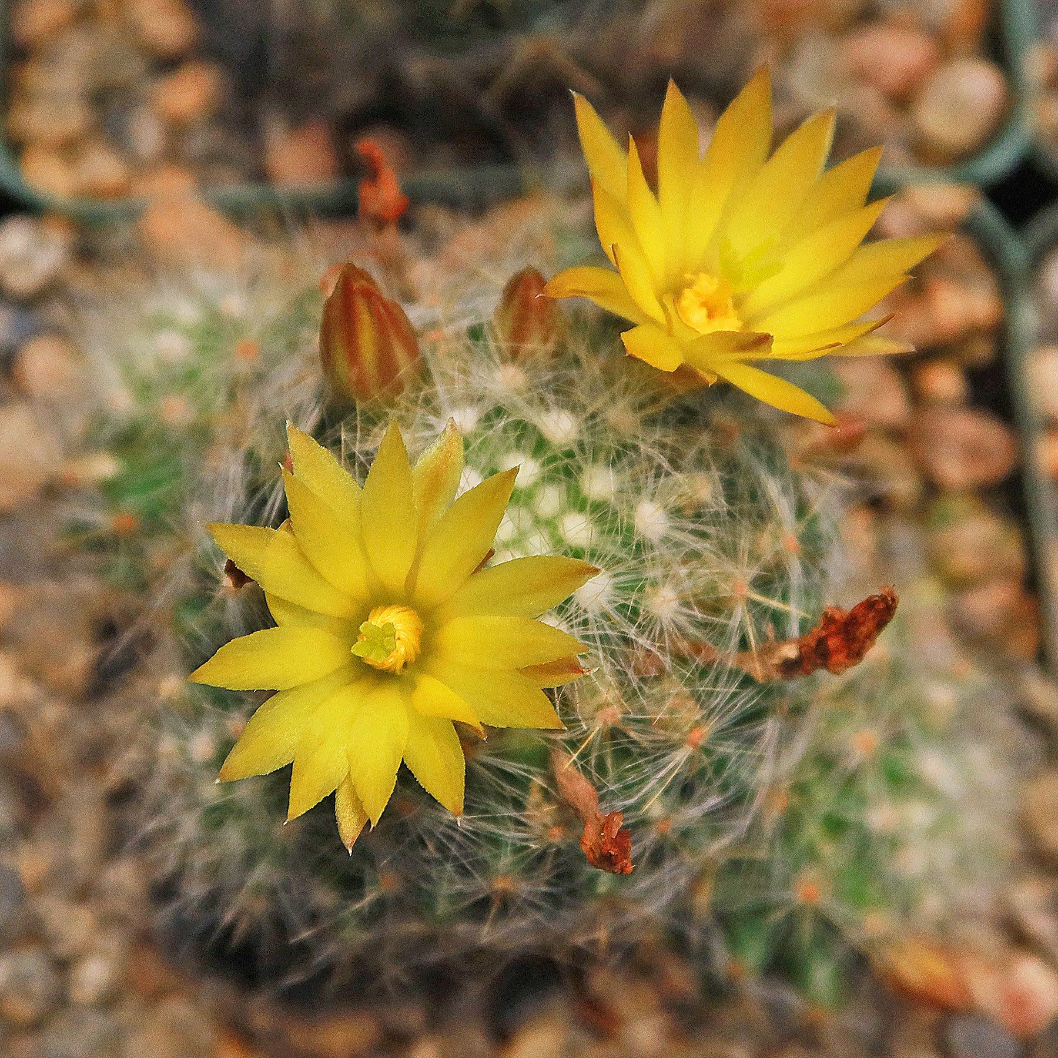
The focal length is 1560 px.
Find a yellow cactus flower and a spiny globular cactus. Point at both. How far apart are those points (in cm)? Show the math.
Yellow cactus flower: pixel (387, 629), depth ≈ 6.5 cm
Spiny globular cactus: pixel (645, 630), depth ≈ 7.2 cm
Gap in the image plane ≈ 1.1 cm
Depth gap = 7.2 − 6.5 = 0.7 cm
Straight-line distance = √(gap in the image plane² + depth gap²) = √(1.1² + 0.7²) = 1.3 cm
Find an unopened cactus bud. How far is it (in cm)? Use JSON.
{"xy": [365, 340], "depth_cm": 7.1}
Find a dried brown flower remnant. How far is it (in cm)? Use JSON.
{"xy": [814, 645], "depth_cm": 6.9}
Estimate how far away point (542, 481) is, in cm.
7.3
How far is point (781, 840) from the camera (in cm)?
8.5
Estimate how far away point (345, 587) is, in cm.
6.7
